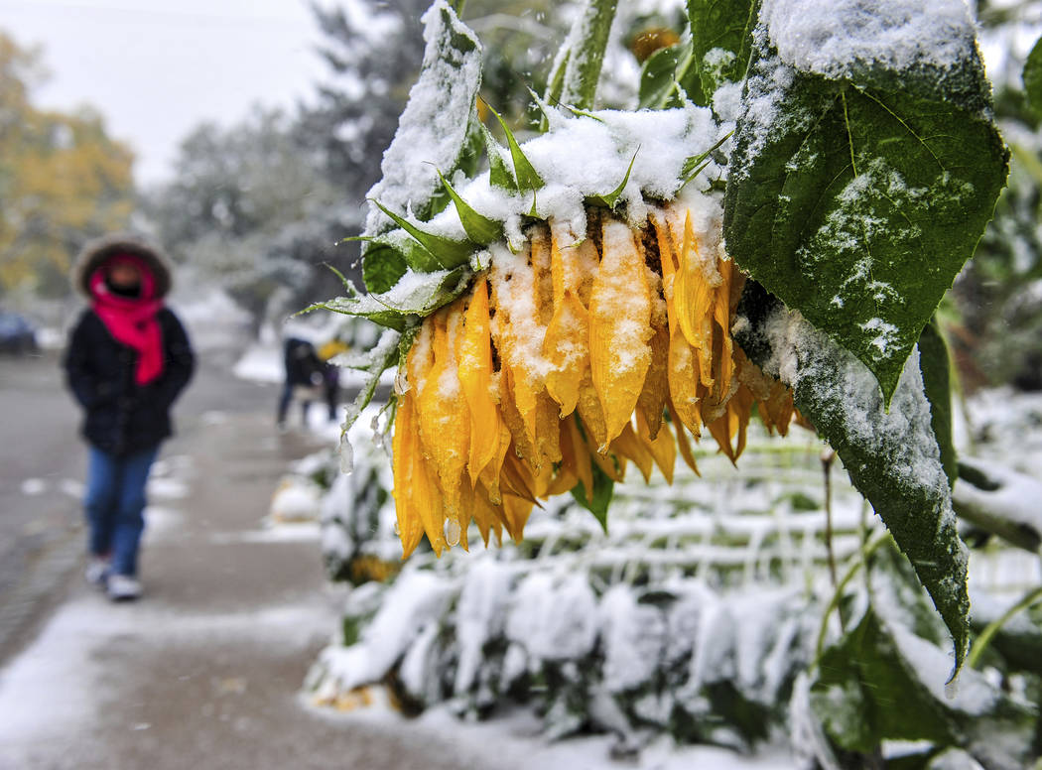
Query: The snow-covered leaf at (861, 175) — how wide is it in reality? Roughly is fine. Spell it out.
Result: eleven centimetres
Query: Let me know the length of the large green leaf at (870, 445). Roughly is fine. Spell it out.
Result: nineteen centimetres
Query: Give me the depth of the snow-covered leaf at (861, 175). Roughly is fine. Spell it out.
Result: forty-five centimetres
